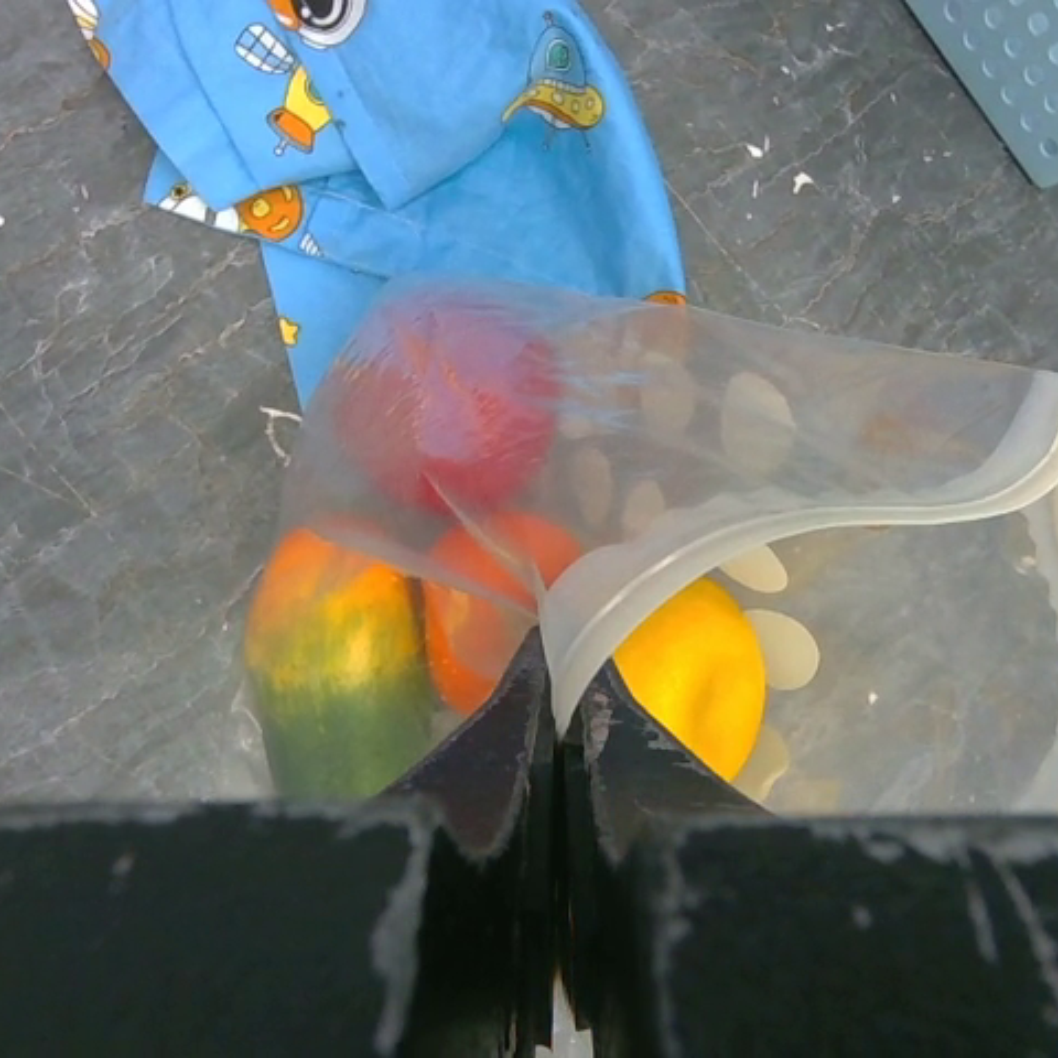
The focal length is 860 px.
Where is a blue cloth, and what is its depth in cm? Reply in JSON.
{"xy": [408, 155], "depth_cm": 33.0}
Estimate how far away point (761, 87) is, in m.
0.38
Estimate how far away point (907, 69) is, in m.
0.40
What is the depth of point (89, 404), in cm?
33.0
